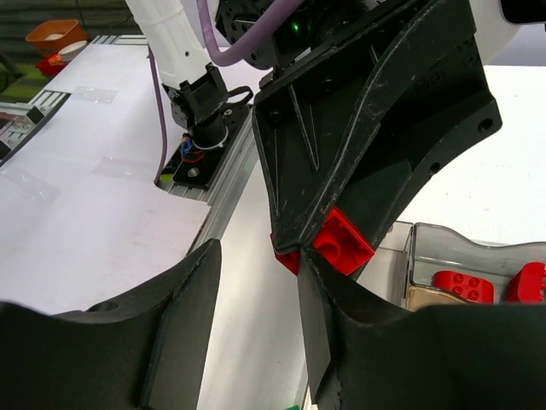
[request] Camera-to-pixel (245, 207) range, in cm? A rough figure will do.
[reply] 51 centimeters.
[request] Find the distance between pixel (334, 53) and the camera. (in cm) A rough figure will do.
[reply] 14 centimeters.
[request] Along the viewing direction, how far away is pixel (60, 260), in cm? A rough figure will do.
[reply] 52 centimeters.
